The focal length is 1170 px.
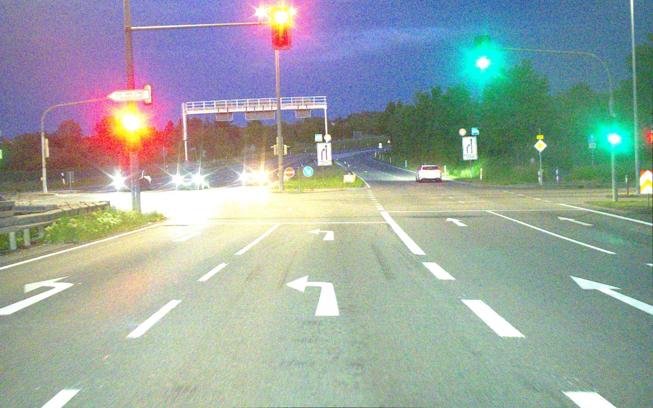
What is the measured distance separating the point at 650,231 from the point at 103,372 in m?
23.5

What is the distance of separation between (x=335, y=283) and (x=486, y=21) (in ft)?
98.7

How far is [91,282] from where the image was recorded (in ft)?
55.0

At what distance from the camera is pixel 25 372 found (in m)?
9.05

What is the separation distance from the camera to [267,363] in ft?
31.1

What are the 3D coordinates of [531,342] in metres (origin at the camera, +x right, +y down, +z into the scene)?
(1.91, 1.31, 10.74)

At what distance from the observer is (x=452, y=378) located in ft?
28.9

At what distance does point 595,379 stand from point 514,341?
1.91 meters

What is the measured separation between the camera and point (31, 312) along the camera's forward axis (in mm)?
13007

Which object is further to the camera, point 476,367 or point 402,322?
point 402,322

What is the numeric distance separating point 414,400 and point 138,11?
3172 cm

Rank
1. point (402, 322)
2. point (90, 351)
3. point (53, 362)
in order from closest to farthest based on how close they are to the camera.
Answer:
point (53, 362) < point (90, 351) < point (402, 322)

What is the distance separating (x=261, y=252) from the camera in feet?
76.2

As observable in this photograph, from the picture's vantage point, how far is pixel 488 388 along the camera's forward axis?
847 cm

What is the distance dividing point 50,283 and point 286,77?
56.8 meters

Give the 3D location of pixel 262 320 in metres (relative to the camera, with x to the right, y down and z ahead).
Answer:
(-0.66, 1.27, 12.35)

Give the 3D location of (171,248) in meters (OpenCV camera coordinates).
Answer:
(-3.23, 1.01, 24.58)

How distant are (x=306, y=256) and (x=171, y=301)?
7.95 meters

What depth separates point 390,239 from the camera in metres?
27.1

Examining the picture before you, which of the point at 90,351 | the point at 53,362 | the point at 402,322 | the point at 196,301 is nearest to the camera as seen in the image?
the point at 53,362

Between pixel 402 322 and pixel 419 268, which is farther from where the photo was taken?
pixel 419 268

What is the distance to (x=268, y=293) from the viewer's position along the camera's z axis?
1522 cm

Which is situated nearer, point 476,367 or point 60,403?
point 60,403
